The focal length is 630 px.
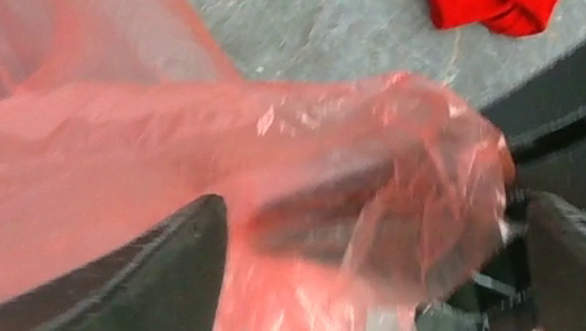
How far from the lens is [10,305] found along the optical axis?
0.305ft

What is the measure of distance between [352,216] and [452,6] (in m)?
0.396

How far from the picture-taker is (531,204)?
0.461ft

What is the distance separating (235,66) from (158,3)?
0.064 m

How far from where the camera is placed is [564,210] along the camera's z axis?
0.400 feet

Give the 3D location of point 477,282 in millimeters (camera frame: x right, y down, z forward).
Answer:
(56, 35, 188)

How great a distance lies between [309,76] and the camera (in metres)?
0.466

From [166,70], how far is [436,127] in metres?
0.261

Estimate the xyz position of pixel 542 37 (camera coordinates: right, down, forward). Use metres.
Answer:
(0.253, -0.130, 0.604)

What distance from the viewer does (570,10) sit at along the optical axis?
639 millimetres

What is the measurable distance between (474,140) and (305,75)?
31.2 cm

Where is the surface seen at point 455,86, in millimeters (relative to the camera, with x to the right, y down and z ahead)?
(142, -69, 535)

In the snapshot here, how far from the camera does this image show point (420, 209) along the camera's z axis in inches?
6.47

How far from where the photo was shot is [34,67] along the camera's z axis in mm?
351

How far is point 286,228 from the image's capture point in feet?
0.600

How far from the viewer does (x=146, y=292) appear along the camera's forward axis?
10.3 cm

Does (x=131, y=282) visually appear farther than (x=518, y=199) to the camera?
No

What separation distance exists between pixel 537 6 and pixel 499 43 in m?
0.049

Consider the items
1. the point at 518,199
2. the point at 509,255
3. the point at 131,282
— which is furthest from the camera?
the point at 509,255

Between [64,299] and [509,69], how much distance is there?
0.546 meters

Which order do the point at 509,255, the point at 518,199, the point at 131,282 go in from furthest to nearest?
the point at 509,255 > the point at 518,199 > the point at 131,282
